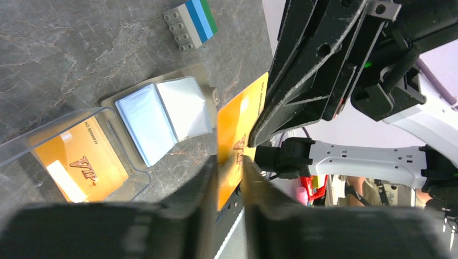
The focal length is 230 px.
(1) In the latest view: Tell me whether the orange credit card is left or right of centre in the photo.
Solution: left
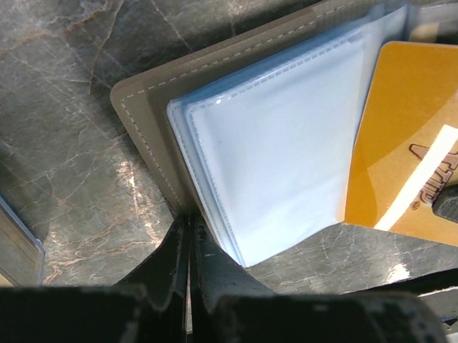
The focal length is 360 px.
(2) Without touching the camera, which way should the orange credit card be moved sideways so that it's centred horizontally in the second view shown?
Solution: left
